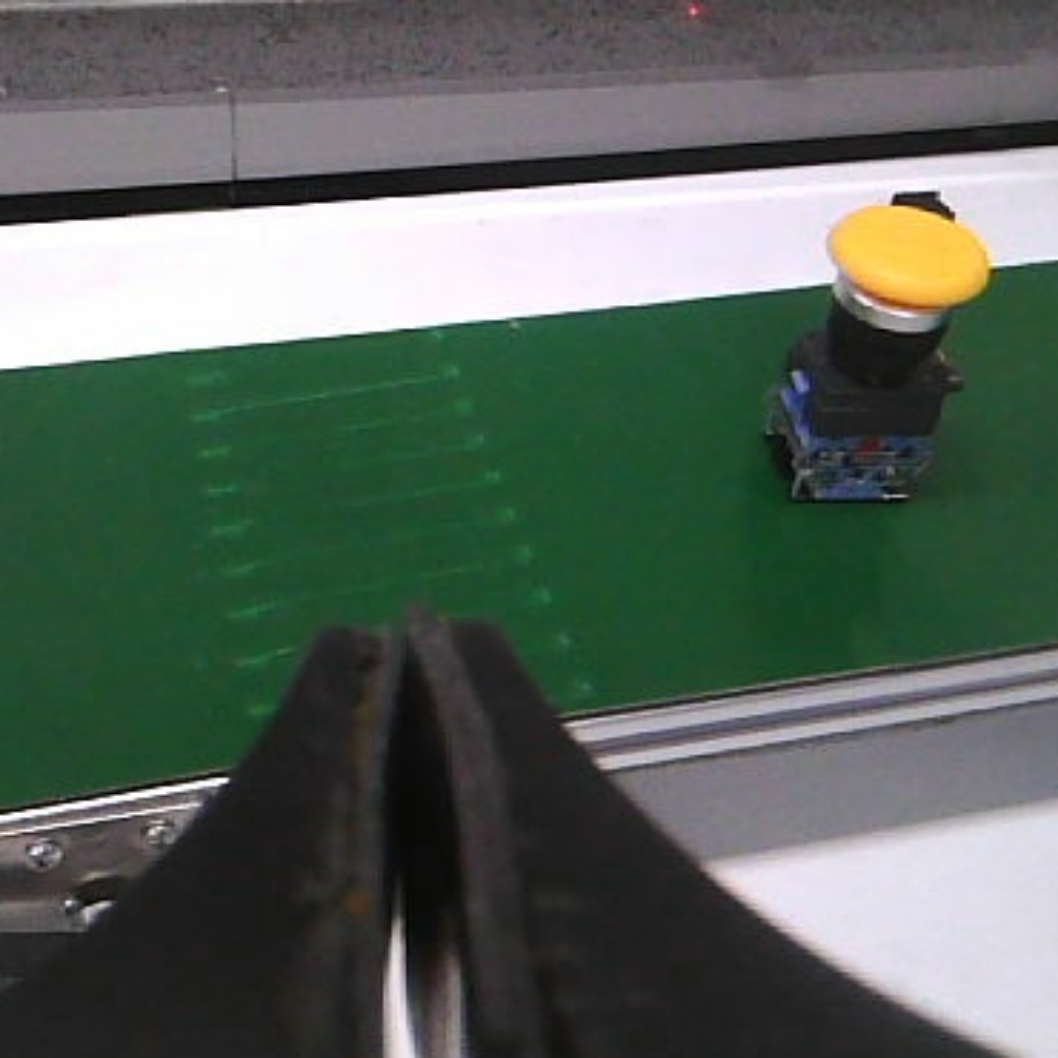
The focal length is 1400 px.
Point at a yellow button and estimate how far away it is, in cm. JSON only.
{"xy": [916, 258], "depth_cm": 33.7}
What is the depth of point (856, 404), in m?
0.355
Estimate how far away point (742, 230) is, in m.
0.601
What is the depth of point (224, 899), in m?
0.074
